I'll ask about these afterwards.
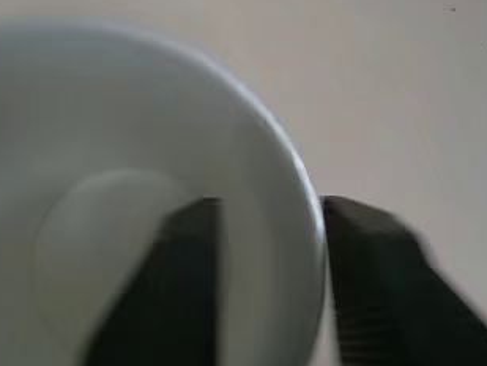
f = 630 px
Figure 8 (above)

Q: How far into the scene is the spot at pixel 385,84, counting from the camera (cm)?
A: 19.1
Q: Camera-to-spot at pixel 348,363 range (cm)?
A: 8.2
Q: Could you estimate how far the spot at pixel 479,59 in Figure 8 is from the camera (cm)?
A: 19.3
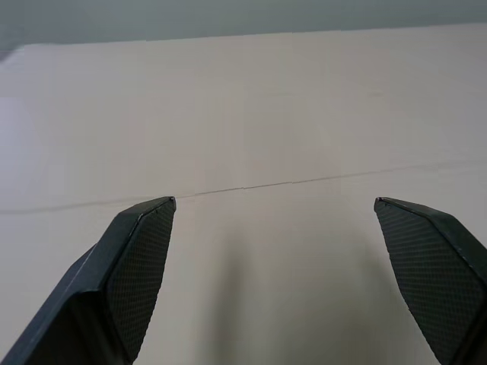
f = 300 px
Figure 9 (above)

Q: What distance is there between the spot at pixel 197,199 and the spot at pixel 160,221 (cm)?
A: 14.0
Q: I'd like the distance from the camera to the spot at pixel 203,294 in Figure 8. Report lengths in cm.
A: 7.1
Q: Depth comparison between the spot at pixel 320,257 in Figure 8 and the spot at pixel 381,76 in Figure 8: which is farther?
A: spot at pixel 381,76 in Figure 8
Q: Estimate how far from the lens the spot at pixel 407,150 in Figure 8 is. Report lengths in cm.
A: 18.9
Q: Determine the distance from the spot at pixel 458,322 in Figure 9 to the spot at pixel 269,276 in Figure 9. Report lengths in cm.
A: 11.9
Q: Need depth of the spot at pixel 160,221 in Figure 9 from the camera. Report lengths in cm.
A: 8.5
